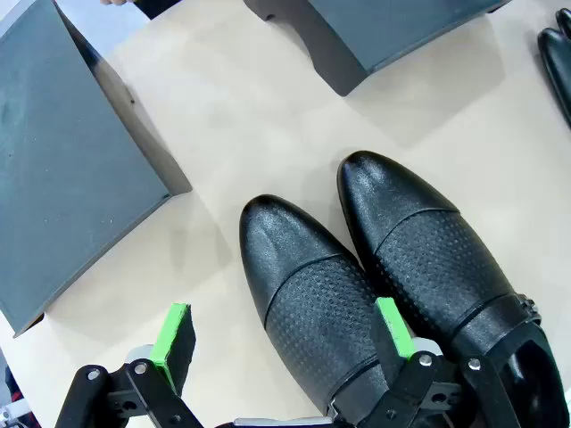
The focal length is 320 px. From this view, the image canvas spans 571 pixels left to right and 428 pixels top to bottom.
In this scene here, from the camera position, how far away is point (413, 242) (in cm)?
19.6

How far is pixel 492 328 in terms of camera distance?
14.7 cm

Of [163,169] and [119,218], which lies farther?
[163,169]

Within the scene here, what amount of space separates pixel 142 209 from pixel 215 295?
0.095m

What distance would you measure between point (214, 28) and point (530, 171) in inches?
13.49

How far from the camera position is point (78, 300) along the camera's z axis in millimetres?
267

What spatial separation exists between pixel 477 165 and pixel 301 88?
0.559 ft

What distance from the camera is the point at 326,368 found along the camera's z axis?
0.177m

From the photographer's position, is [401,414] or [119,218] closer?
[401,414]

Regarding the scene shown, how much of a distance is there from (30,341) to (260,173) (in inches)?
12.71

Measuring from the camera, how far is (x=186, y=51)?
0.289 m

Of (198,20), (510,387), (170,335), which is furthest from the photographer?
(198,20)

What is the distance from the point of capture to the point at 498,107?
24.9cm

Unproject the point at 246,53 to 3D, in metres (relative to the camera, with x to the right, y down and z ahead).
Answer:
(-0.036, -0.159, 0.281)

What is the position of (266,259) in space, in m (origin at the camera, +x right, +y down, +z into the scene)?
(-0.012, 0.027, 0.216)

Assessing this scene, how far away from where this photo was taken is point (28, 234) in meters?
0.200

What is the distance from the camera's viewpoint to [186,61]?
287mm

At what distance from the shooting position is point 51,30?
0.616 ft

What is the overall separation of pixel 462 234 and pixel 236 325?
0.605 ft

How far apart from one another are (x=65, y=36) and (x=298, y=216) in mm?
241

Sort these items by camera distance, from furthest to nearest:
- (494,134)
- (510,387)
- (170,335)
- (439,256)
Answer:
(494,134) > (439,256) > (510,387) > (170,335)

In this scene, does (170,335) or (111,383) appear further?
(170,335)

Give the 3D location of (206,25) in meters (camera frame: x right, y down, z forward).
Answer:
(-0.082, -0.203, 0.291)
